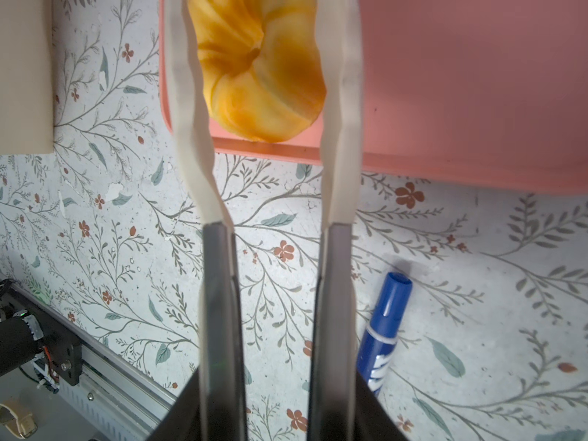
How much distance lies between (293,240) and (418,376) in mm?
113

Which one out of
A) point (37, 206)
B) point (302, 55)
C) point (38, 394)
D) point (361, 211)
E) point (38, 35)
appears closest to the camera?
point (302, 55)

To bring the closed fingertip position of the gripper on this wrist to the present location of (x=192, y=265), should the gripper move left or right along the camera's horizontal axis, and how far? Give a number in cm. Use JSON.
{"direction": "left", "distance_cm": 8.4}

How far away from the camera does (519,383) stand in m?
0.146

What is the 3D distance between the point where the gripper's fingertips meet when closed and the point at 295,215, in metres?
0.094

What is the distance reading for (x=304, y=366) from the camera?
19.3 centimetres

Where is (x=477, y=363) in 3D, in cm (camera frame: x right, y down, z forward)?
(10.5, 7.7, 15.1)

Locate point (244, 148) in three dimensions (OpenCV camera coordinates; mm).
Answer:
(-35, -47, 168)

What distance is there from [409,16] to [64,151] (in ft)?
1.119

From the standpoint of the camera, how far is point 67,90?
237 mm

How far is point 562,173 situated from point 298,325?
16.6cm

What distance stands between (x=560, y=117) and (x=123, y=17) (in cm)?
30.1

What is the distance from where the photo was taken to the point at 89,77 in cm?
22.2

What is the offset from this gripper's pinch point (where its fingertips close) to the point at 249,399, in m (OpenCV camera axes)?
(-0.032, 0.100, 0.124)

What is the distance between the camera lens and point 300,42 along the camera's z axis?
10.9 centimetres

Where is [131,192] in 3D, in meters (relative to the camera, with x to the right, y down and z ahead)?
(-0.159, -0.026, 0.229)

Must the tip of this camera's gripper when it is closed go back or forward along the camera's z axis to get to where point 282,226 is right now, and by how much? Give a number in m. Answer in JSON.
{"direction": "forward", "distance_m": 0.083}

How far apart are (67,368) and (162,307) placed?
21.3 centimetres

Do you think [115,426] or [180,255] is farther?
[115,426]

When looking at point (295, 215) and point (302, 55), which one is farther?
point (295, 215)

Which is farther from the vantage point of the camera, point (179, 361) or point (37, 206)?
point (37, 206)

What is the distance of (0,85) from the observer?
7.57 inches

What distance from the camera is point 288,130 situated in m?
0.144

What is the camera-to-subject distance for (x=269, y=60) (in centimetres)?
11.1

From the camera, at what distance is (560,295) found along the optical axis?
13.2 centimetres

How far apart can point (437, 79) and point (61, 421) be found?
1.998 feet

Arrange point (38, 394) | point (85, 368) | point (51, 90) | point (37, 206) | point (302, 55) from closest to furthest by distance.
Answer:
point (302, 55) < point (51, 90) < point (37, 206) < point (85, 368) < point (38, 394)
